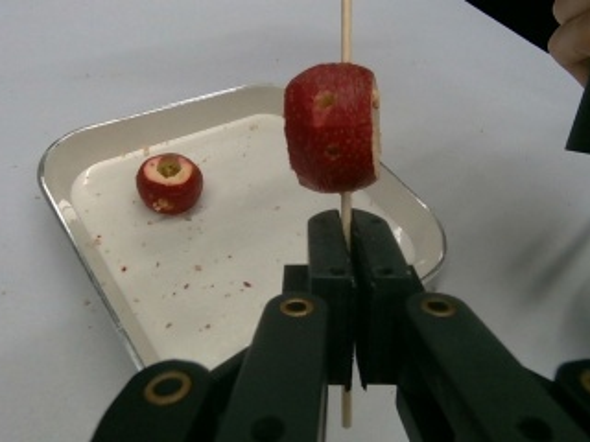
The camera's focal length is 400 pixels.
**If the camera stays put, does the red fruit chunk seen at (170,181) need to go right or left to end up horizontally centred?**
Right

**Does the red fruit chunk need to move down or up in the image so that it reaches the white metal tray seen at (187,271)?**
Down

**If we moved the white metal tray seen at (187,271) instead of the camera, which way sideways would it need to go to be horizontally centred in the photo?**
Right

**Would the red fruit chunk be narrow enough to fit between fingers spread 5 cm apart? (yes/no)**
Yes

